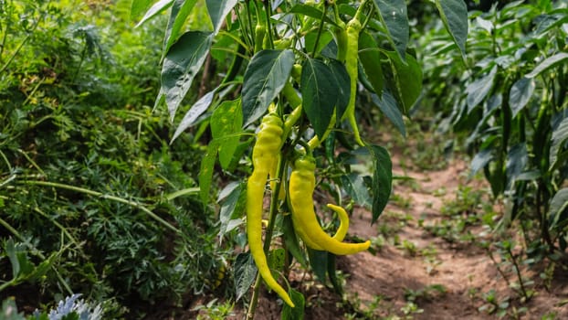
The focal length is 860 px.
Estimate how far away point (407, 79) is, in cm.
92.7
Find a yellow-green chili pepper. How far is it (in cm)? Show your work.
Pixel: (256, 196)
Opposite edges: (265, 282), (267, 115)
Size in pixels = sqrt((267 - 265)**2 + (282 - 115)**2) = 167 px
Actual size ~ 16.1 cm
Distance = focal length * actual size / size in pixels = 860 * 16.1 / 167 = 82.9 cm
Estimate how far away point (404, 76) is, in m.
0.927
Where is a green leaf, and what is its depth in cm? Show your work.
Pixel: (183, 67)
Opposite edges: (170, 115), (199, 31)
Size in pixels = sqrt((199 - 170)**2 + (115 - 31)**2) = 89 px
Actual size ~ 8.5 cm
Distance = focal length * actual size / size in pixels = 860 * 8.5 / 89 = 82.1 cm
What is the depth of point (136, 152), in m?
1.320
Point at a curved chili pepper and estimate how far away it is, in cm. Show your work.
Pixel: (352, 73)
Opposite edges: (352, 18), (357, 143)
Size in pixels = sqrt((357 - 352)**2 + (143 - 18)**2) = 125 px
Actual size ~ 11.9 cm
Distance = focal length * actual size / size in pixels = 860 * 11.9 / 125 = 81.9 cm
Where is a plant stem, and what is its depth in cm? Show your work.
Pixel: (107, 197)
Opposite edges: (23, 182), (180, 231)
Size in pixels = sqrt((180 - 23)**2 + (231 - 182)**2) = 164 px
Actual size ~ 22.0 cm
Distance = focal length * actual size / size in pixels = 860 * 22.0 / 164 = 115.4 cm
